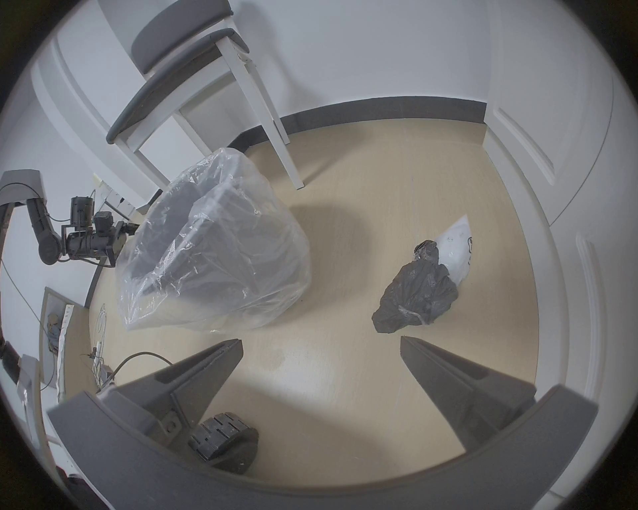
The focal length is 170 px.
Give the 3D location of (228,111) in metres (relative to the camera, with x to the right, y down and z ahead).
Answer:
(-0.464, -0.736, 0.648)

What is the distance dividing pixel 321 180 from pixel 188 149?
26.45 inches

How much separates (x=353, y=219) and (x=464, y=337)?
0.314 metres

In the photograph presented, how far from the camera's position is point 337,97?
0.542 meters

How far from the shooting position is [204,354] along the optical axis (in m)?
0.063

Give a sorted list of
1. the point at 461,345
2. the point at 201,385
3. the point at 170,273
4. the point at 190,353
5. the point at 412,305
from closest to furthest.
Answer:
the point at 201,385 < the point at 170,273 < the point at 412,305 < the point at 461,345 < the point at 190,353

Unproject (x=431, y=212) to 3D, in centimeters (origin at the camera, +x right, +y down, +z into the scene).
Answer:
(24.4, -9.3, 32.8)

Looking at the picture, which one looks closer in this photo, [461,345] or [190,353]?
[461,345]

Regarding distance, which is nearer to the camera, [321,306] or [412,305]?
[412,305]

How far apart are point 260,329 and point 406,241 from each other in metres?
0.342

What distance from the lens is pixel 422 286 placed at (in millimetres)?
186

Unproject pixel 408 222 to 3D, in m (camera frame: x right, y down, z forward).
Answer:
(0.188, -0.069, 0.335)

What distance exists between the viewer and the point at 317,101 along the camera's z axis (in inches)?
22.65

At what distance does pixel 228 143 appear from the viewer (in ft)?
2.335

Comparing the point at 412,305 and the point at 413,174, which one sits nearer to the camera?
the point at 412,305

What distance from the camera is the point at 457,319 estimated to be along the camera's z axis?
22.5 centimetres

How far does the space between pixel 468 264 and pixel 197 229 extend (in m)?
0.351

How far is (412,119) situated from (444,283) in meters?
0.728

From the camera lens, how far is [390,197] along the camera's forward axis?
379 millimetres

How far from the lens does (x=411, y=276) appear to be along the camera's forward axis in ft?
0.675

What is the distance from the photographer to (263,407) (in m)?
0.245

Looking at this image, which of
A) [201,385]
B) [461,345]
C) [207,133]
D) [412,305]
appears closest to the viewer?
[201,385]

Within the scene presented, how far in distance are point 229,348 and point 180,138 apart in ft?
3.053
